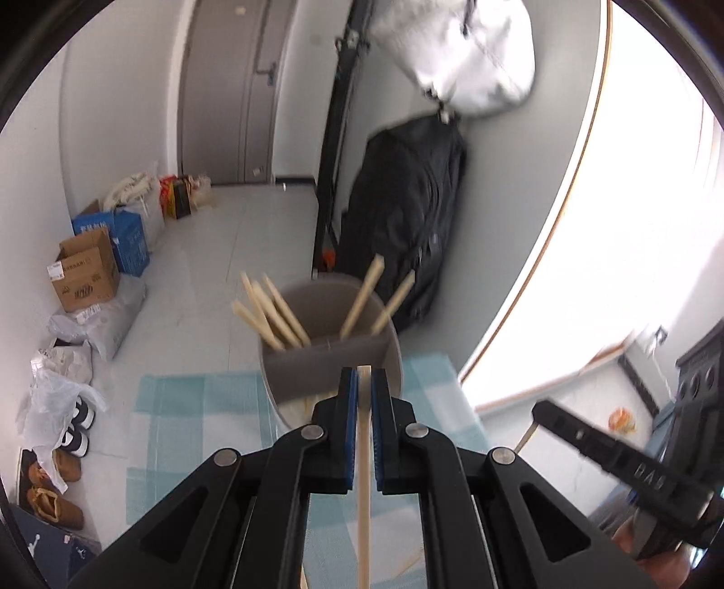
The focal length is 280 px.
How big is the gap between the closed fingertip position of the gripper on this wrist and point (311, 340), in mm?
117

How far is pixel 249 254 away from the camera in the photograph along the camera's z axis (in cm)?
130.7

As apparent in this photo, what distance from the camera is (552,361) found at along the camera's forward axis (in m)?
0.66

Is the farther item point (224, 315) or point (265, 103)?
point (265, 103)

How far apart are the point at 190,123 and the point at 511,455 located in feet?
8.64

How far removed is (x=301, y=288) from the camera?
8.77 inches

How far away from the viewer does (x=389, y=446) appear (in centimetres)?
7.5

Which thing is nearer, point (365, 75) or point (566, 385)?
point (365, 75)

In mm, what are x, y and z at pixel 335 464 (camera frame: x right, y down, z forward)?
(-7, 42, 66)

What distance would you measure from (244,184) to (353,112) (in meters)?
1.41

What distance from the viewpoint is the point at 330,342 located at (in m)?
0.23

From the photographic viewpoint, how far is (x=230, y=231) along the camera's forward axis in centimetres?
144.7

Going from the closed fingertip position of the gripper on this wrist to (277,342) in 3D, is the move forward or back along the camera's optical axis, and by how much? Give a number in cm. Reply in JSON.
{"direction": "forward", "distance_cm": 7.9}

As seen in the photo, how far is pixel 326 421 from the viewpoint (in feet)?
0.27

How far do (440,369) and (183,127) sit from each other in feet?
8.38

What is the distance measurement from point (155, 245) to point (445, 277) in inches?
58.46

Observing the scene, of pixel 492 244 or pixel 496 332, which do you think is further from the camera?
pixel 496 332

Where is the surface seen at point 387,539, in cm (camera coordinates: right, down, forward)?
(2.7, 23.9, 21.6)

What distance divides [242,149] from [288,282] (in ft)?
5.19

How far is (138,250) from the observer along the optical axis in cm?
97.7

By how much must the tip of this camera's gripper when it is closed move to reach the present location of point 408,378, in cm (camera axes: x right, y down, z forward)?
(6.8, 6.5, 25.7)

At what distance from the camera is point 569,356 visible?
69.1 cm

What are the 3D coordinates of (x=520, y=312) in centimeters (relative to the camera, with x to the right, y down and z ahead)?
(26.3, 0.6, 40.7)

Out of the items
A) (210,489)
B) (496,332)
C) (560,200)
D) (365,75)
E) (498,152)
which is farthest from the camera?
(365,75)

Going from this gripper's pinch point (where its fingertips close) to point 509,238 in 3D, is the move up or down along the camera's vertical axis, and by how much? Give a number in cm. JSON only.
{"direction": "up", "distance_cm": 13.6}

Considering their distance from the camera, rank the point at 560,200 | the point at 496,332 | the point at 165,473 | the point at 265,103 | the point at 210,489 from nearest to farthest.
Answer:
1. the point at 210,489
2. the point at 165,473
3. the point at 560,200
4. the point at 496,332
5. the point at 265,103

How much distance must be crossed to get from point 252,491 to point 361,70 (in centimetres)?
141.6
